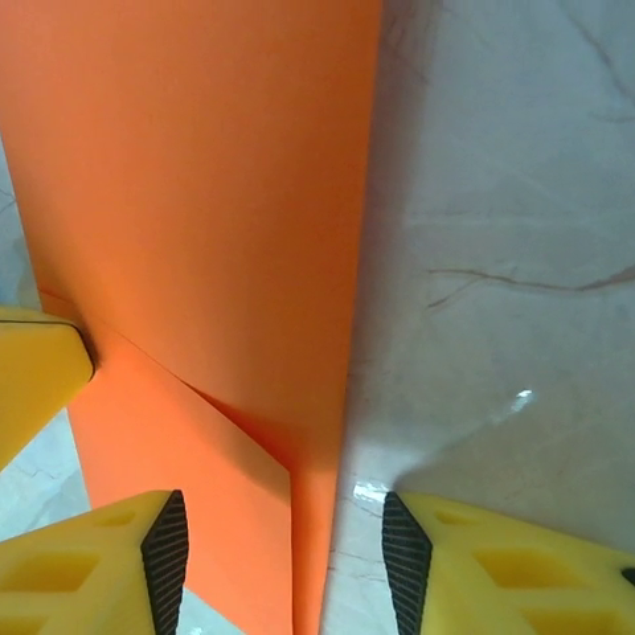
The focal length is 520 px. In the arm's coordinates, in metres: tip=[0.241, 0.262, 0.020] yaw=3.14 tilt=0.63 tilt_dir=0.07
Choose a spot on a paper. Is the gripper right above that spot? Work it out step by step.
Paper: pixel (191, 199)
Going straight down, the gripper lands at: (318, 477)
Gap right in the picture ≈ -0.026 m
Gap up in the picture ≈ 0.051 m
Picture right, in the arm's axes = (cos(yaw), sin(yaw)) = (cos(3.14), sin(3.14)) = (-1.000, 0.002)
Picture up, in the arm's axes = (-sin(yaw), cos(yaw)) = (-0.002, -1.000)
Move = gap right × picture right + gap up × picture up = -0.026 × (-1.000, 0.002) + 0.051 × (-0.002, -1.000) = (0.026, -0.051) m
Target = tip + move = (0.241, 0.262) + (0.026, -0.051) = (0.267, 0.211) m
Distance to move = √(0.026² + (-0.051)²) = 0.057 m
Lined up (within 0.02 m)? 0.057 ≥ 0.02, so no
